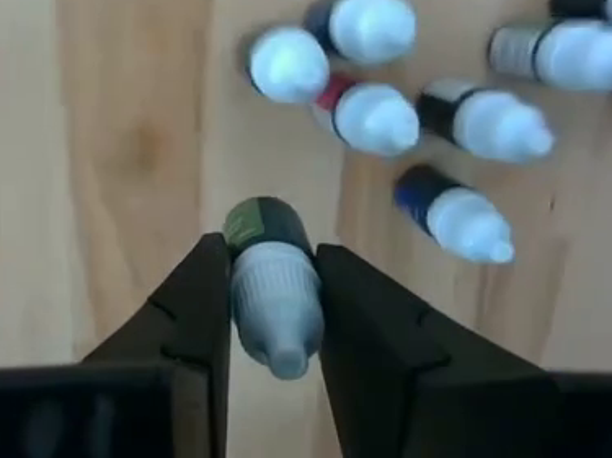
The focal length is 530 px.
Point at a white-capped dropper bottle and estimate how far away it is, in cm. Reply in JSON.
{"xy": [581, 56], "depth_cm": 13.0}
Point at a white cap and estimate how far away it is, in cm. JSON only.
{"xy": [288, 67], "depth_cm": 11.9}
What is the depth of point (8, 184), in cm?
15.8
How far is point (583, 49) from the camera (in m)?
0.130
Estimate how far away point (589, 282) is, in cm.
19.7
